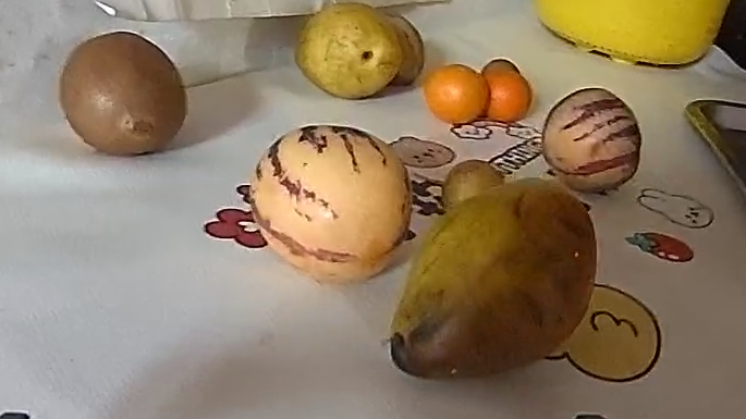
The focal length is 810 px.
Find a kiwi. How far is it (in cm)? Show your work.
Location: (120, 93)
Opposite edges: (59, 93), (185, 93)
Size in the image = 185 - 59 = 126 px
Physical size: about 5.5 cm
Depth = focal length * physical size / size in the image = 810 * 5.5 / 126 = 35.4 cm
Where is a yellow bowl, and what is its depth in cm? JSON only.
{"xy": [652, 9], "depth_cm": 57.8}
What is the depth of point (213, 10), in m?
0.413
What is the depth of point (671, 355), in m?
0.256
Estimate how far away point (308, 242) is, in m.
0.256
